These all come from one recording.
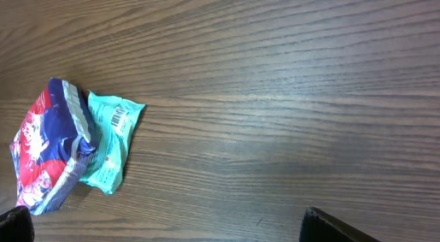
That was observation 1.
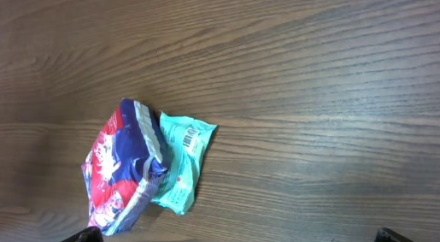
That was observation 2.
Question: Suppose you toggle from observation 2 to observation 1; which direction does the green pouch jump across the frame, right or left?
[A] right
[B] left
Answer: [B]

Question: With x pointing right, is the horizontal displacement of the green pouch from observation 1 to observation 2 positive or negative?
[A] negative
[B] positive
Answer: [B]

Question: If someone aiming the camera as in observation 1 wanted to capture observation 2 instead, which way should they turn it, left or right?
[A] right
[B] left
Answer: [B]

